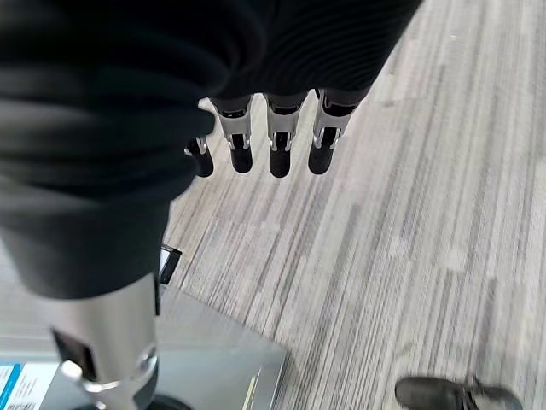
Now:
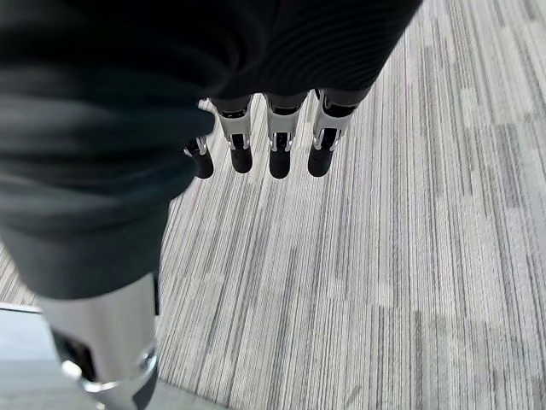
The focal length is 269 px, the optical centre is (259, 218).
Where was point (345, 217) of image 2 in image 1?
[422, 177]
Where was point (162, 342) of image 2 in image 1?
[216, 278]
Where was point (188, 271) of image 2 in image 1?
[245, 218]
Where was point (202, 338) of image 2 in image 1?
[254, 278]
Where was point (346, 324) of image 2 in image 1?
[406, 283]
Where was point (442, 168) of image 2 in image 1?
out of view
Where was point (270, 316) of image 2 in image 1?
[323, 266]
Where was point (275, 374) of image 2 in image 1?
[323, 319]
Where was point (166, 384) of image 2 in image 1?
[218, 313]
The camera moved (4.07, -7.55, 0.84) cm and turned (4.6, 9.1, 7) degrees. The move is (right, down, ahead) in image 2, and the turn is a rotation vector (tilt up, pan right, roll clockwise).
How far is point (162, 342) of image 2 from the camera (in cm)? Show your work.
In image 1: (216, 278)
Lens distortion: small
Without the rotation = (216, 278) rotated by (-4.6, -9.1, -7) degrees = (179, 312)
Parallax in y = 312 - 342 = -30 px
Pixels from centre = 312 - 218 = 94 px
Depth = (focal length * move down - pixels from centre * move ahead) / parallax = (269 * (-7.55) - 94 * 0.84) / (-30) = (-2030.95 - 78.96) / (-30) = -2109.91 / (-30) = 70.3 cm
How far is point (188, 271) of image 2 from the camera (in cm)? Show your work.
In image 1: (245, 218)
Lens distortion: small
Without the rotation = (245, 218) rotated by (-4.6, -9.1, -7) degrees = (203, 244)
Parallax in y = 244 - 271 = -27 px
Pixels from centre = 244 - 218 = 26 px
Depth = (focal length * move down - pixels from centre * move ahead) / parallax = (269 * (-7.55) - 26 * 0.84) / (-27) = (-2030.95 - 21.84) / (-27) = -2052.79 / (-27) = 76.0 cm
